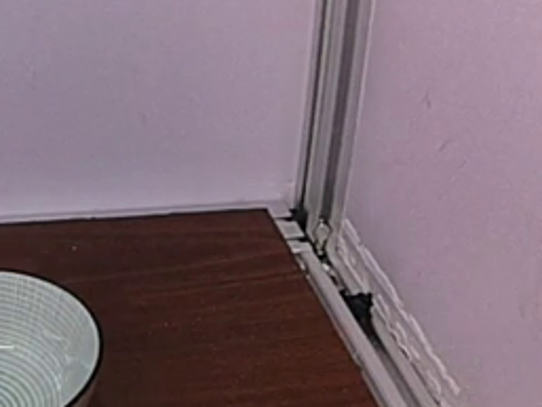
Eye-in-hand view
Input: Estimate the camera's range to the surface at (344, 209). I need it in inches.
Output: 21.1
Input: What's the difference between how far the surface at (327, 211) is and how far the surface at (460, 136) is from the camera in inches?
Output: 5.9
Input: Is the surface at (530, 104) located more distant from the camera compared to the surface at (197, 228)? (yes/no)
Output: no
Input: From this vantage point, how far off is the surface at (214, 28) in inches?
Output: 18.6
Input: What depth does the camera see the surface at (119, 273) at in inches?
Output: 16.9
